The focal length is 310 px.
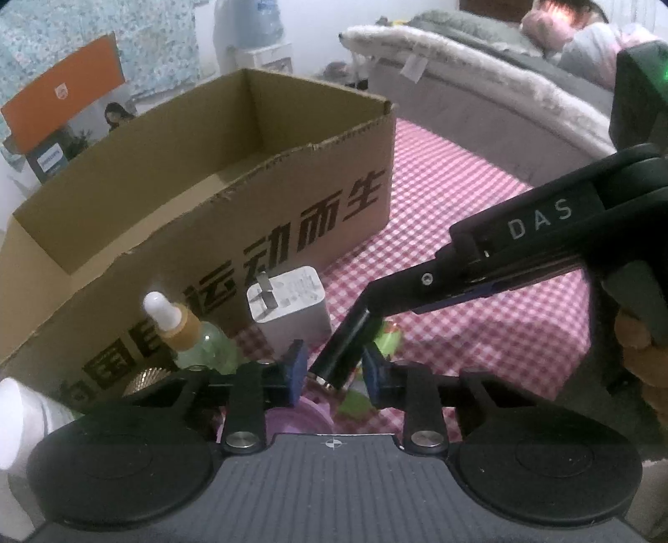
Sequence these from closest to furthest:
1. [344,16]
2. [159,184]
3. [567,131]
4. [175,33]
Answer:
[159,184], [567,131], [175,33], [344,16]

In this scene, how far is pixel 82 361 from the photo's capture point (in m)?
0.128

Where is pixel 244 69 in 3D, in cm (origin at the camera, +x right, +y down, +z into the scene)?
(-10.1, -22.9, 27.8)

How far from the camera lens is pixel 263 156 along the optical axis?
35.1 centimetres

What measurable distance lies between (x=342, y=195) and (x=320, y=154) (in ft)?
0.135

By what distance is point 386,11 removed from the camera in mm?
1631

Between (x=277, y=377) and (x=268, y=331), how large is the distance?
7.4 centimetres

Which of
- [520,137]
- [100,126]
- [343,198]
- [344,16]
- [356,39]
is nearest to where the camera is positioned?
[343,198]

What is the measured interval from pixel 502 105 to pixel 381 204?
431mm

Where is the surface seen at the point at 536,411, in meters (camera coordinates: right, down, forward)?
(0.051, 0.034, 0.063)

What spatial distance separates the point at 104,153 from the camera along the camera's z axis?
0.231 metres

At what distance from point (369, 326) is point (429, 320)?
68mm

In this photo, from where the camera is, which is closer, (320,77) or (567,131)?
(567,131)

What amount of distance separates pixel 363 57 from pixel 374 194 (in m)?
0.643

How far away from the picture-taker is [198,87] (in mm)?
260

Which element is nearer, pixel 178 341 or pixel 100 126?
pixel 178 341

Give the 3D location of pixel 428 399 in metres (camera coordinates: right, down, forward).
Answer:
(0.025, 0.033, 0.079)

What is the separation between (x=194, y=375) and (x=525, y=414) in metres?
0.097

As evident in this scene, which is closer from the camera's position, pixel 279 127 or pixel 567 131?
pixel 279 127

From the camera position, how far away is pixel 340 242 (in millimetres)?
232

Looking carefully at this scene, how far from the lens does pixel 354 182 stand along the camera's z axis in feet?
0.645

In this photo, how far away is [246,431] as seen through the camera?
64 millimetres

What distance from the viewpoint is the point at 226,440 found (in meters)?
0.061
